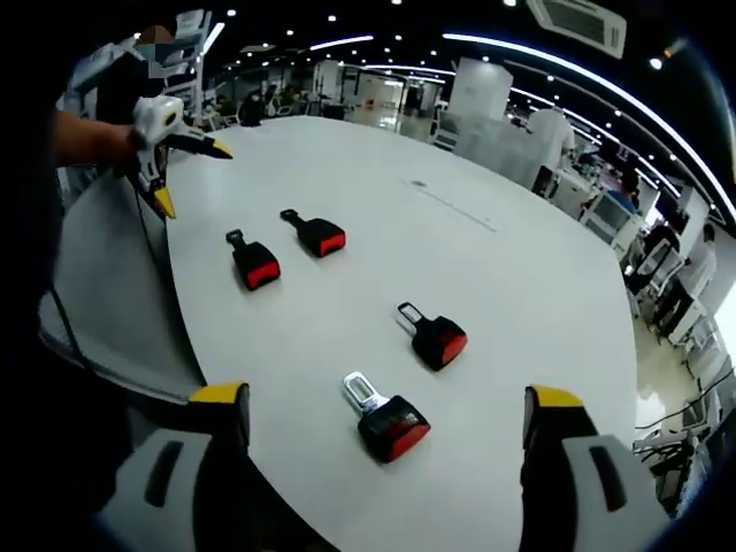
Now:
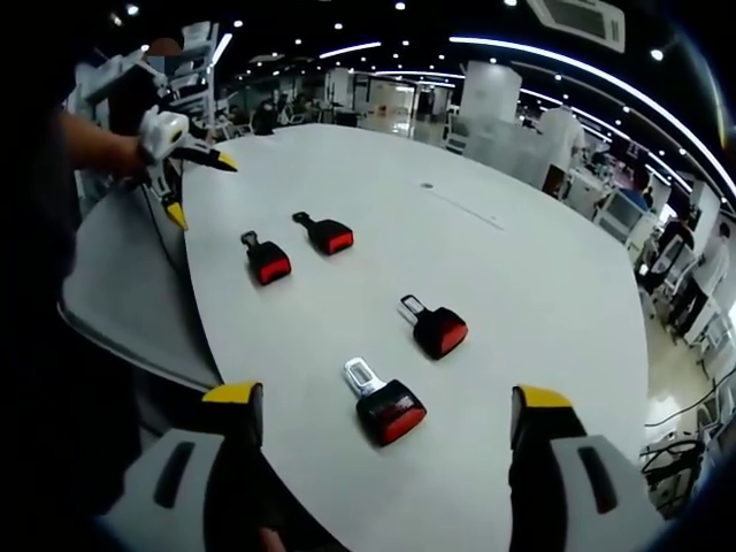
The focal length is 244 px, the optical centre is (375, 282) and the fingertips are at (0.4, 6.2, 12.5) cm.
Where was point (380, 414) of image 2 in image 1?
[384, 431]
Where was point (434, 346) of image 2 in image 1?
[434, 358]
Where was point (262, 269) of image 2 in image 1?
[250, 273]
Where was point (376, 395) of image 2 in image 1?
[379, 411]
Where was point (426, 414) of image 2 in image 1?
[430, 429]
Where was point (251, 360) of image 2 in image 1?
[239, 369]
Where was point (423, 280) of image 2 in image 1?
[419, 285]
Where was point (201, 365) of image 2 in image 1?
[188, 376]
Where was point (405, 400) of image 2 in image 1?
[409, 417]
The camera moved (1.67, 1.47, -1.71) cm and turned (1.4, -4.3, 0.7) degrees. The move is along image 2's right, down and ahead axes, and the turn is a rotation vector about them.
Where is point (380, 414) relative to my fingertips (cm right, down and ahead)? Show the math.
Match in image 1: (384, 431)
Lens distortion: too large to triangulate
Estimated depth: about 17.7 cm
Right of the camera: about 0.4 cm
Down from the camera: about 10.7 cm
From the fingertips = (right, down, depth) - fingertips = (0.4, 10.7, 17.7) - (0.4, 6.2, 12.5) = (0.0, 4.5, 5.2) cm
Is that point where the fingertips would close? no
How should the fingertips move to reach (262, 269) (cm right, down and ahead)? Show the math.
Match in image 1: (250, 273)
Lens distortion: small
Corrected for the turn = (250, 273) rotated by (-1.4, 4.3, -0.7) degrees = (272, 281)
Disparity in y = 281 - 269 = 12 px
Pixels from centre = 281 - 282 = -1 px
Depth = (focal length * move down - pixels from centre * move ahead) / disparity = (244 * 1.47 - (-1) * (-1.71)) / 12 = (358.68 - 1.71) / 12 = 356.97 / 12 = 29.7 cm
Right of the camera: about -14.8 cm
Down from the camera: about -1.7 cm
From the fingertips = (right, down, depth) - fingertips = (-14.8, -1.7, 29.7) - (0.4, 6.2, 12.5) = (-15.2, -7.9, 17.2) cm
Is that point where the fingertips would close? no
